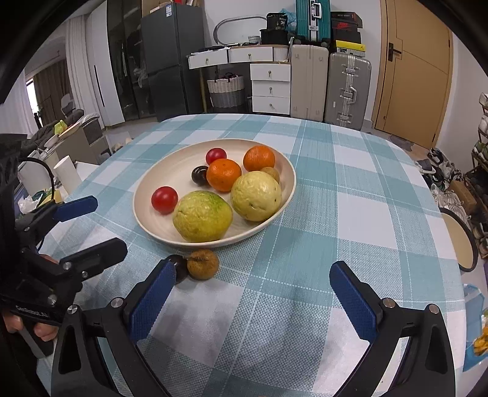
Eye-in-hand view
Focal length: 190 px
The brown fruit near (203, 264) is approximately 1.1 in in width.
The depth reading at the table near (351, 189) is 9.4 in.
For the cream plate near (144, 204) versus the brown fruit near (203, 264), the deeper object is the cream plate.
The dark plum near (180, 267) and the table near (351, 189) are 9.2 in apart.
